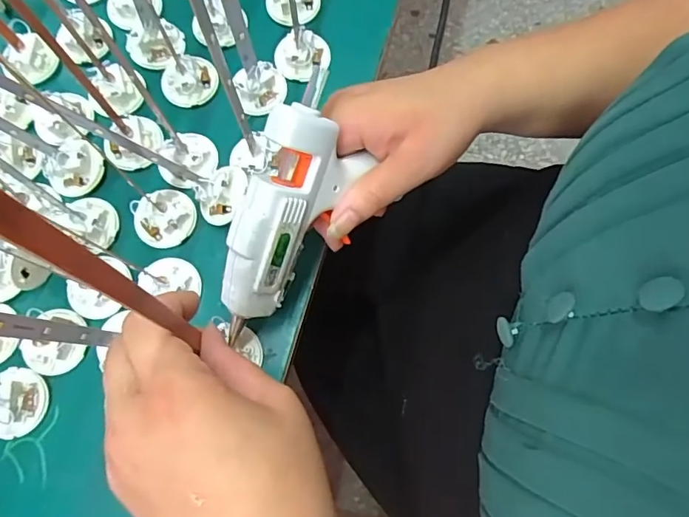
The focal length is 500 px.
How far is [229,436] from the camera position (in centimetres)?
17.4

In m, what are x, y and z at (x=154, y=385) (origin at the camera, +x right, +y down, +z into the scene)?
(-0.067, 0.045, 0.177)

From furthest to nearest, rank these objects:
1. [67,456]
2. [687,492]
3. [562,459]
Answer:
[67,456] → [562,459] → [687,492]

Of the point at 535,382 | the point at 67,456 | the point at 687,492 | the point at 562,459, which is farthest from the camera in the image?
the point at 67,456

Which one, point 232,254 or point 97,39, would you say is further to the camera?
point 97,39

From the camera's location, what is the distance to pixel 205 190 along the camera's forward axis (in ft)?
1.007

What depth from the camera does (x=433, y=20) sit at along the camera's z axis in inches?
46.84

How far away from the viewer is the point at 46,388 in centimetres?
29.6

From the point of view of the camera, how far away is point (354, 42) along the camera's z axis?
14.52 inches

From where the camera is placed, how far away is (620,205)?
0.179 metres

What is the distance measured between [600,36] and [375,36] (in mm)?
152

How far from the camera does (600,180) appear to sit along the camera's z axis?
0.631 ft

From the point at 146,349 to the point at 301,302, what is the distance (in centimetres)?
13.5

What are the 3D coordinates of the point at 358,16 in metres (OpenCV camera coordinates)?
(0.011, -0.178, 0.370)

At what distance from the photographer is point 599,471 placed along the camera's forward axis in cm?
14.2

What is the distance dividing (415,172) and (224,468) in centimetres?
17.1

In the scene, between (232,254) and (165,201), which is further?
(165,201)

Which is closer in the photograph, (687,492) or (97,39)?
(687,492)

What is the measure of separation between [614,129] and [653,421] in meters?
0.115

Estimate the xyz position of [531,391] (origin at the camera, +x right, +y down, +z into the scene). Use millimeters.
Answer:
(64, 46, 173)

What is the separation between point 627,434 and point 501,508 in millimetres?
51

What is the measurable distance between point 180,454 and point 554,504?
0.120 metres

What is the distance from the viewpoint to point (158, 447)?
0.564 ft
